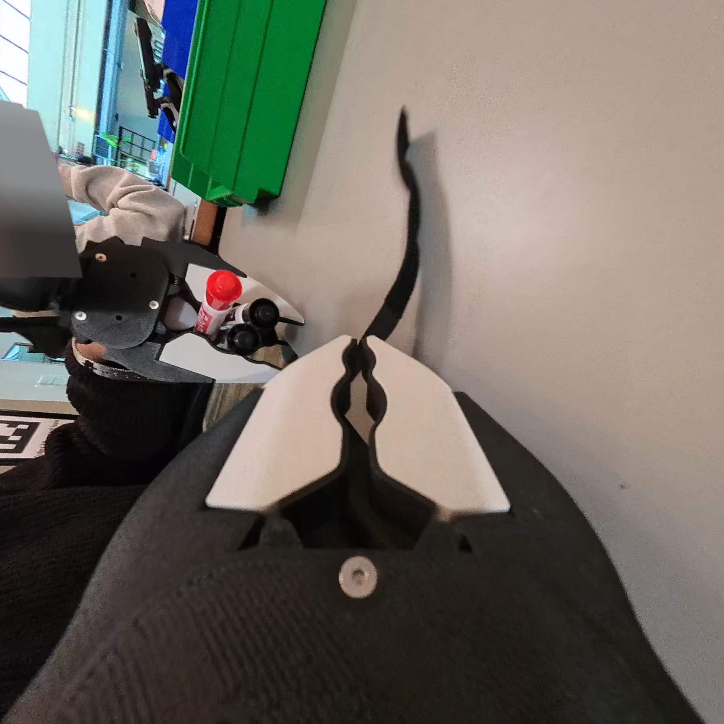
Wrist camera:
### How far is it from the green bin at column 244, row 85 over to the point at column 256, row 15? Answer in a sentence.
It comes to 5.7 centimetres.

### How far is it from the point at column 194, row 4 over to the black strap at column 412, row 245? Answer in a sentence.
It comes to 72.4 centimetres.

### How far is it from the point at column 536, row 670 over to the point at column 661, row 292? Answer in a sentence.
It comes to 9.7 centimetres.

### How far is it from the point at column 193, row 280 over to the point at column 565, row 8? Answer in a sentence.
It comes to 24.2 centimetres.

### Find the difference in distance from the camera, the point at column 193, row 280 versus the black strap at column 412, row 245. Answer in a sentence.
That's about 6.1 centimetres.

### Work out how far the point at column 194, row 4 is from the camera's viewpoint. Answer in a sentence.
Its depth is about 52.9 centimetres.

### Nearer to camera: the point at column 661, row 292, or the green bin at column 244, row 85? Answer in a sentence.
The point at column 661, row 292 is closer to the camera.

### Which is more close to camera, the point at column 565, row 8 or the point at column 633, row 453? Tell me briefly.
The point at column 633, row 453, I think.

